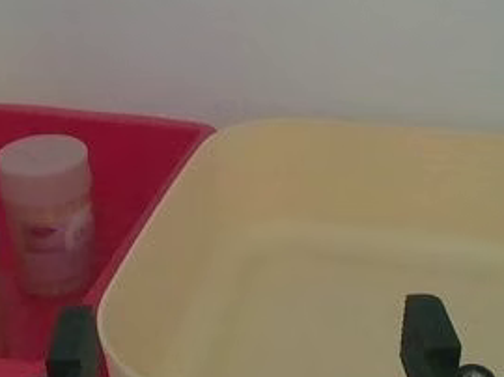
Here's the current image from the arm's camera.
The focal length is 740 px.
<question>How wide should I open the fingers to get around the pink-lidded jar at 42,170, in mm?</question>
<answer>43mm</answer>
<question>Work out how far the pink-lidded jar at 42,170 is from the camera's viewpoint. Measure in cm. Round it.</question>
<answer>37cm</answer>
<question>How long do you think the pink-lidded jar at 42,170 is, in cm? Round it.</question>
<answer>9cm</answer>
